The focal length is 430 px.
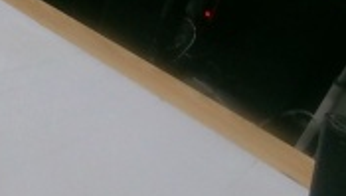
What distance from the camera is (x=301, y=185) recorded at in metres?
0.455

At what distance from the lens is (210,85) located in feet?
7.069

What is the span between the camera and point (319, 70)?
1.753 meters

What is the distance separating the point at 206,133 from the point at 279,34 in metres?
1.496

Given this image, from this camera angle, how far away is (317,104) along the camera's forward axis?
5.828 feet

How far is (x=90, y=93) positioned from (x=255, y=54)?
1.590 m

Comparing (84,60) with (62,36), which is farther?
(62,36)

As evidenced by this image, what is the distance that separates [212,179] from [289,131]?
156.2cm

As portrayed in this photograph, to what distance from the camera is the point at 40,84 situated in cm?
42.7

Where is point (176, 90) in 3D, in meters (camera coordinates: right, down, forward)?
(0.003, -0.009, 0.549)

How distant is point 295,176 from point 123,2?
47.37 inches

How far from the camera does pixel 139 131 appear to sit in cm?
41.3

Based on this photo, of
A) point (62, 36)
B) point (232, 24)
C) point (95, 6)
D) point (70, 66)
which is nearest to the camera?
point (70, 66)

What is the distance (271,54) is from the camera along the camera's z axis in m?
1.902

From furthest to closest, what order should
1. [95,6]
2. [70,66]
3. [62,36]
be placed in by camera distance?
[95,6]
[62,36]
[70,66]

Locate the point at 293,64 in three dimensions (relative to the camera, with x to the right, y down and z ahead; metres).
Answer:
(0.479, -0.132, 1.830)

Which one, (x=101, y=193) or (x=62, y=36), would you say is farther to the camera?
(x=62, y=36)

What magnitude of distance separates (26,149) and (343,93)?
150.7 centimetres

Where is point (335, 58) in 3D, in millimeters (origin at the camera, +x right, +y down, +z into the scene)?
(594, -143, 1701)

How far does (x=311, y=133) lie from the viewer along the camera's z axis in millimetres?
1696

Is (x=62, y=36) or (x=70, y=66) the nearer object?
(x=70, y=66)

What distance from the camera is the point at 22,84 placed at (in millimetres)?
416

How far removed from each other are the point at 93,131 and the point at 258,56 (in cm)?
163.8
